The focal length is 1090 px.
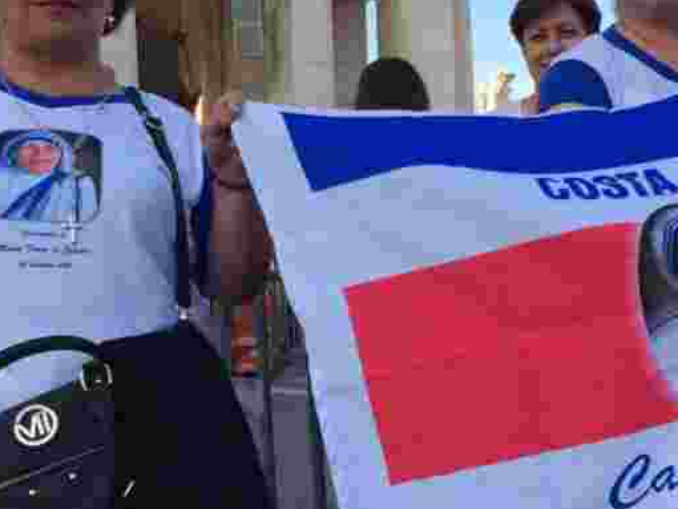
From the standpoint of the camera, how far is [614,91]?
2.10 meters

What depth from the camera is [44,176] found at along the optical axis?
6.15 feet

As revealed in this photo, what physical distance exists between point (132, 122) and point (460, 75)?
28.2m

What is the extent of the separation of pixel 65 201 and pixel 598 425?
0.96m

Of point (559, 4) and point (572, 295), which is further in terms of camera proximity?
point (559, 4)

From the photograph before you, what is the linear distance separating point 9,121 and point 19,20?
22cm

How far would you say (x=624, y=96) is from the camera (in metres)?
2.10

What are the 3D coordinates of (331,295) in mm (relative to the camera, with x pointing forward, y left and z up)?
(1834, 11, -69)

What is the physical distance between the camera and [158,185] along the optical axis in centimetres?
195

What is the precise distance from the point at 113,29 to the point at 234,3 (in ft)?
2.67

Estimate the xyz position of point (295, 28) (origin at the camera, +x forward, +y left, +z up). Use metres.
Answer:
(26.98, 1.02, 5.48)

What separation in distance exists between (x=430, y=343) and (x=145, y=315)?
49 centimetres

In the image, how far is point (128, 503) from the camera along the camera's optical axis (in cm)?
177

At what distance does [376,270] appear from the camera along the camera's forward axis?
1843 mm

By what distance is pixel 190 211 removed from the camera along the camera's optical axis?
204 centimetres

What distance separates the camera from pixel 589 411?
1766mm

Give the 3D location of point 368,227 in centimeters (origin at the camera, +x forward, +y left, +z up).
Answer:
(187, -5, 4)

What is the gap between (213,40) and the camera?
33.2 meters

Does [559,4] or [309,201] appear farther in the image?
[559,4]

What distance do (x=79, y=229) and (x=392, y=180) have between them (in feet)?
1.74
